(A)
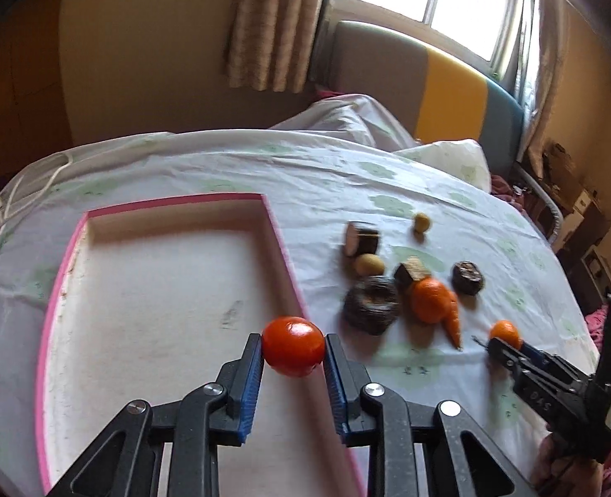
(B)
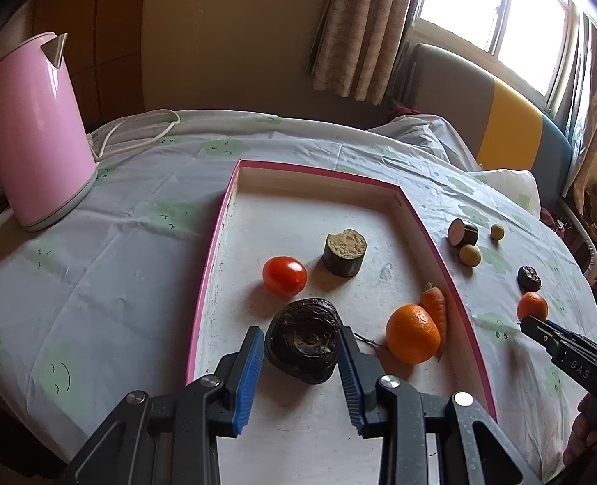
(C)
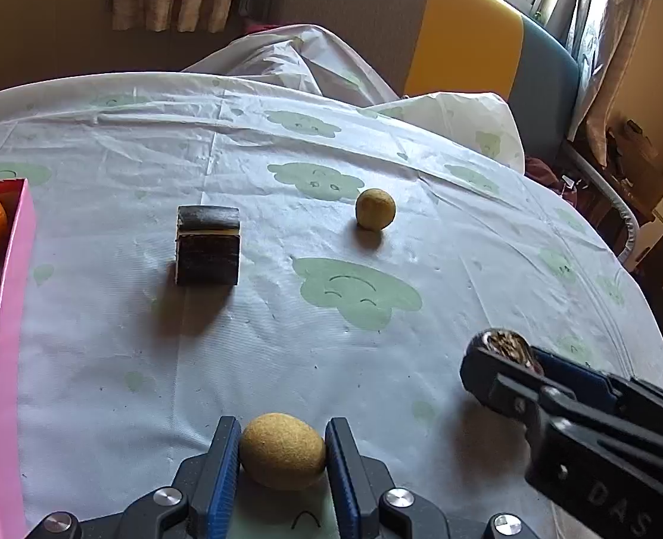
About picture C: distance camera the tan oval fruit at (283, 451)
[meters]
0.098
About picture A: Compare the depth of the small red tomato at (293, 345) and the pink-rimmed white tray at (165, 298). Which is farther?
pink-rimmed white tray
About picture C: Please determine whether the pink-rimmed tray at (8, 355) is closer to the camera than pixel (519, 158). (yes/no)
Yes
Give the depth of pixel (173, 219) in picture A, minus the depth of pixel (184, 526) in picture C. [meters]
0.161
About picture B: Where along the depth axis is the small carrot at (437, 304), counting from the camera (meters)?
0.175
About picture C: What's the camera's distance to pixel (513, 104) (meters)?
1.035
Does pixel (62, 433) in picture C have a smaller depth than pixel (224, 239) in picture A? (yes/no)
Yes
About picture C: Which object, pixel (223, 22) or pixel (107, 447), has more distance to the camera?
pixel (223, 22)
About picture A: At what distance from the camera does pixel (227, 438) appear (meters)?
0.057
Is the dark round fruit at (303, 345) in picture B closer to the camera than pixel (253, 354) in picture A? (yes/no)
No
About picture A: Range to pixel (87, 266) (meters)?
0.173
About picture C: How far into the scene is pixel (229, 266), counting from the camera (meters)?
0.141
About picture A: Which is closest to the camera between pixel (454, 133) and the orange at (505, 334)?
orange at (505, 334)
